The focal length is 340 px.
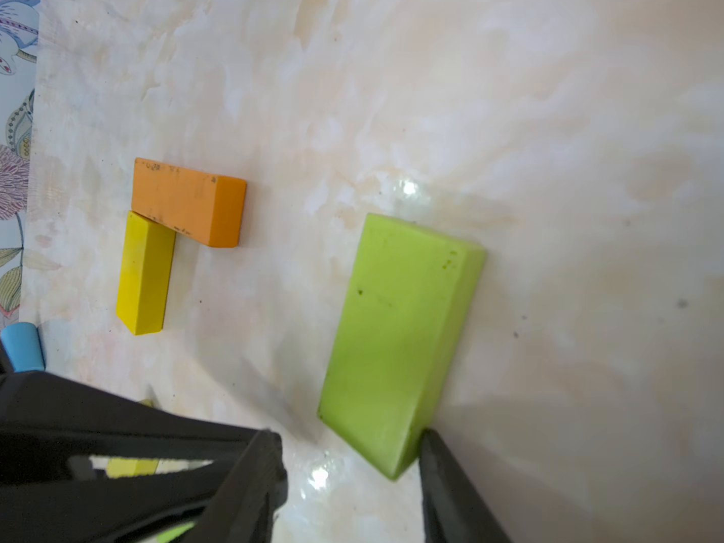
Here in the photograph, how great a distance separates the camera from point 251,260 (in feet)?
0.476

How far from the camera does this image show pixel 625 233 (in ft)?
0.237

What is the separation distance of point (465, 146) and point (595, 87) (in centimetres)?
2.9

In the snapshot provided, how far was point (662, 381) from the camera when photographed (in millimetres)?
69

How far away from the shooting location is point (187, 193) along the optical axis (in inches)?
5.89

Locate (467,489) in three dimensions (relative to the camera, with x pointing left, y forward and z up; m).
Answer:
(-0.022, 0.074, -0.043)

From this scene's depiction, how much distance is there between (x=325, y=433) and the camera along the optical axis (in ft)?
0.401

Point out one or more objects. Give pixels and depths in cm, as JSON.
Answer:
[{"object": "yellow block", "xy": [143, 275], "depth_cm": 17.8}, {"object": "lime green block", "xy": [398, 338], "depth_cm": 8.7}, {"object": "orange block", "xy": [187, 201], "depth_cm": 15.0}]

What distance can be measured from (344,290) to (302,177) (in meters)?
0.044

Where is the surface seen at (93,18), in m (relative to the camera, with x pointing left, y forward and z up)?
(0.218, 0.266, 0.191)

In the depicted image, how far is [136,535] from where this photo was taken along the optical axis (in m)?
0.077

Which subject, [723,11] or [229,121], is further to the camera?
[229,121]

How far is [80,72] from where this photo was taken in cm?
28.6

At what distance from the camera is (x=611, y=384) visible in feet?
0.243

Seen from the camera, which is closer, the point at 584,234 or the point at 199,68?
the point at 584,234

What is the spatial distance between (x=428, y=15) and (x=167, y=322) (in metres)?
0.186

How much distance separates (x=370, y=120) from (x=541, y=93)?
4.9 centimetres

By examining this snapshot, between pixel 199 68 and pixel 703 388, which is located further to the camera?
pixel 199 68
